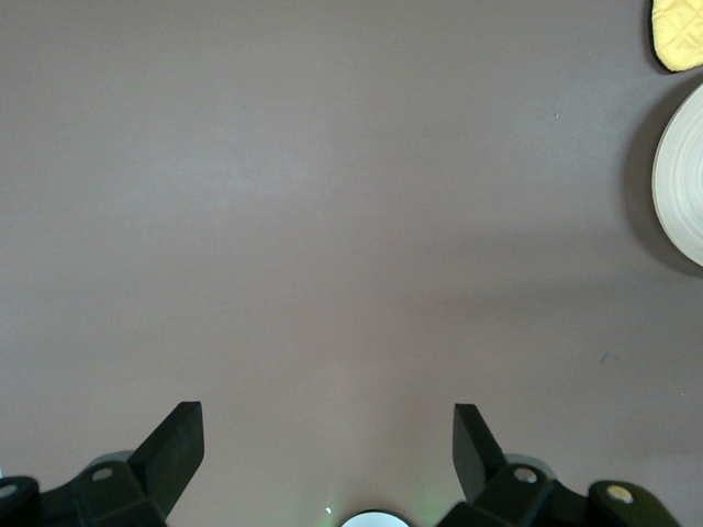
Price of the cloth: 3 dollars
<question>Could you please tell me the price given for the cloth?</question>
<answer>3 dollars</answer>
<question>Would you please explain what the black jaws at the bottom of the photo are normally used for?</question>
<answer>They are normally used for gripping and holding objects.</answer>
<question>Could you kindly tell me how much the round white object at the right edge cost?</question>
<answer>Sorry, the photo can't show that.</answer>
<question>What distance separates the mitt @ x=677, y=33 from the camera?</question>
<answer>22.4 inches.</answer>
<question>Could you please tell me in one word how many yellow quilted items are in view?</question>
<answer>One</answer>
